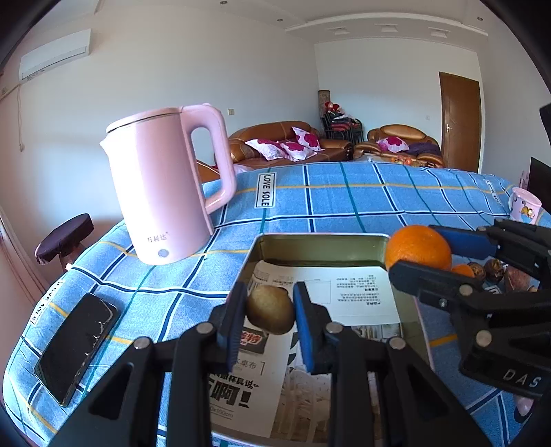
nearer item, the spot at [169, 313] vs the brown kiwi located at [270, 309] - the brown kiwi located at [270, 309]
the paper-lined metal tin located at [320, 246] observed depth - 0.23m
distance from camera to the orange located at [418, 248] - 0.10m
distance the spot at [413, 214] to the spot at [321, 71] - 4.75m
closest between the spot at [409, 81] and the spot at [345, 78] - the spot at [409, 81]
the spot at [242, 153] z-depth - 2.23m
